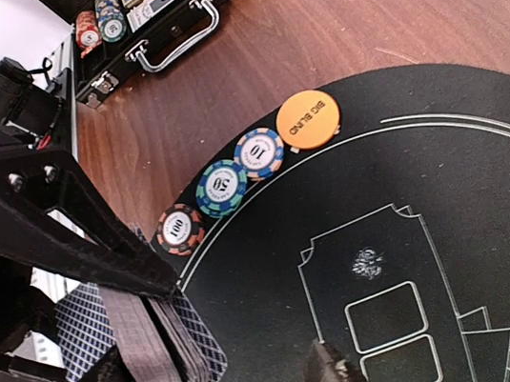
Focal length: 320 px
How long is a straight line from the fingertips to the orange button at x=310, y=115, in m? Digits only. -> 0.19
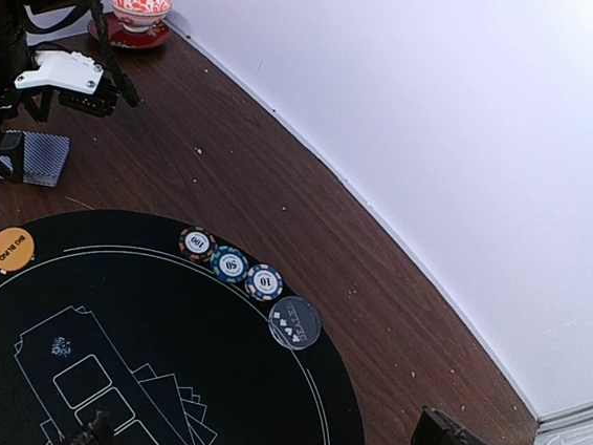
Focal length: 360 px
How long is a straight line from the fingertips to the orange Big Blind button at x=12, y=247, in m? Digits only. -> 0.33
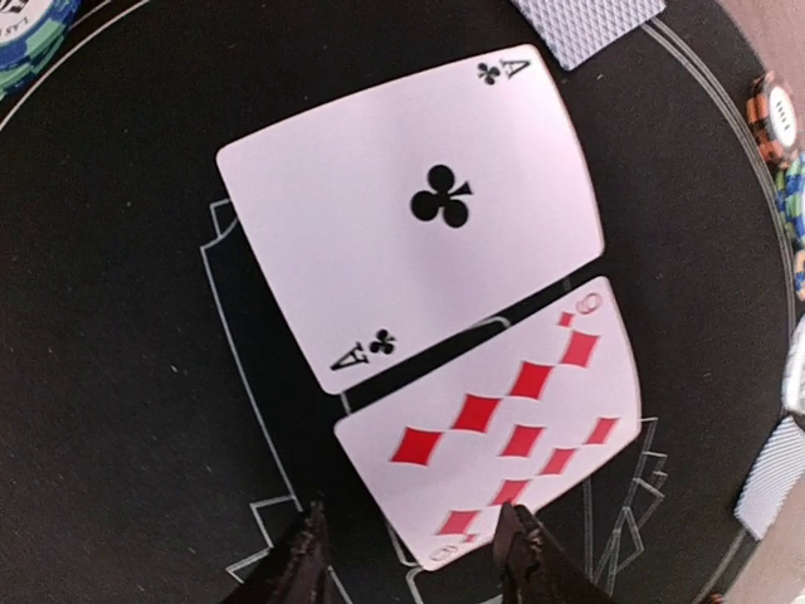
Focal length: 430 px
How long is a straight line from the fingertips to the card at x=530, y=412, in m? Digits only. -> 0.04
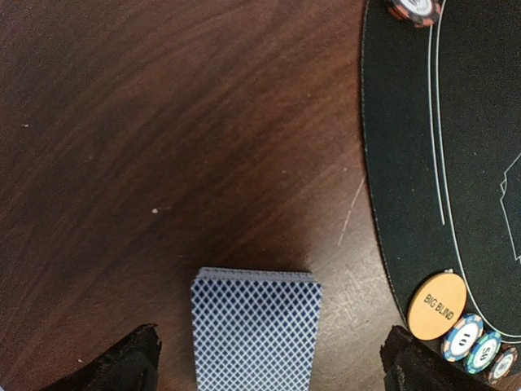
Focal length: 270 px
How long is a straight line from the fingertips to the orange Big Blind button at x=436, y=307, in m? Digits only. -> 0.12
